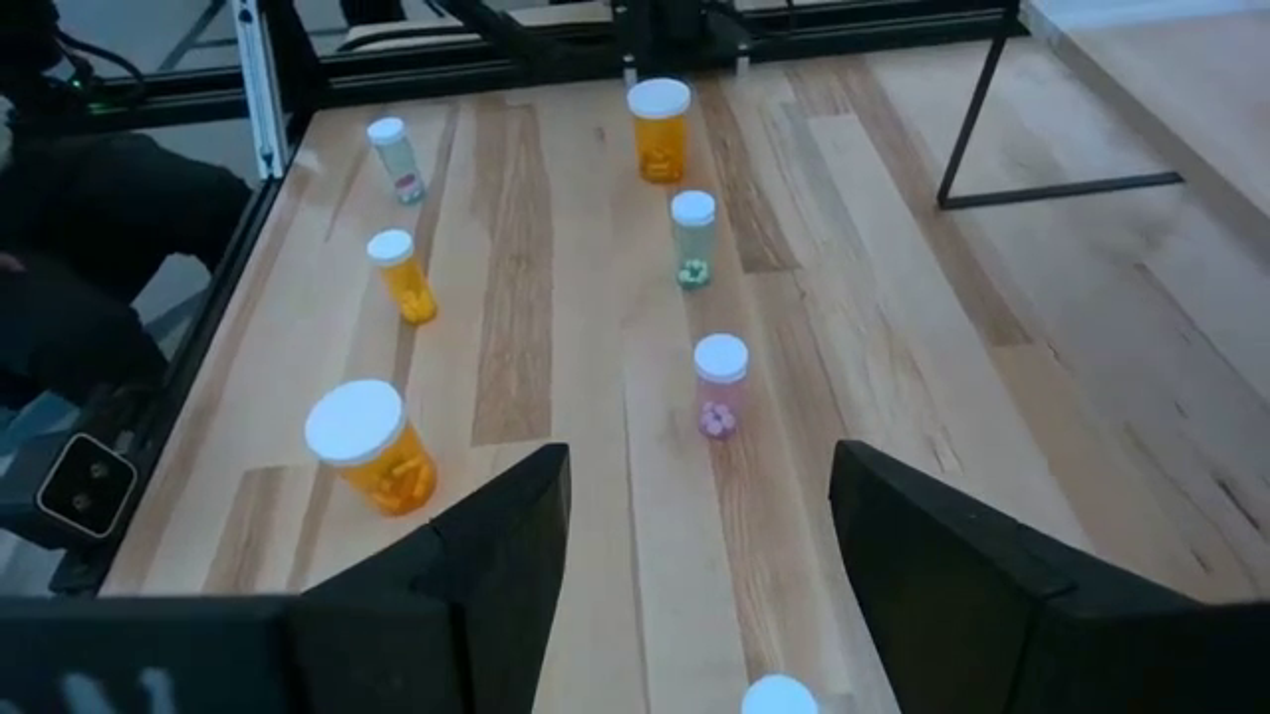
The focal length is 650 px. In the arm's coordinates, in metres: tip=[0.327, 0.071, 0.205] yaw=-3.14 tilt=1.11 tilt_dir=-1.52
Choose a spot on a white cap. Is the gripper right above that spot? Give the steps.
White cap: pixel (354, 423)
Where the gripper would land: below the picture
Offset right in the picture ≈ -0.162 m
Offset up in the picture ≈ 0.121 m
Picture right, in the arm's axes = (cos(yaw), sin(yaw)) = (cos(-3.14), sin(-3.14)) = (-1.000, -0.002)
Picture up, in the arm's axes = (-sin(yaw), cos(yaw)) = (0.002, -1.000)
Move = offset right · picture right + offset up · picture up = -0.162 · (-1.000, -0.002) + 0.121 · (0.002, -1.000) = (0.162, -0.121) m
Target = tip + move = (0.327, 0.071) + (0.162, -0.121) = (0.489, -0.050) m
Length of the move = √(0.162² + (-0.121)²) = 0.202 m
Lined up (within 0.02 m)? 0.202 ≥ 0.02, so no
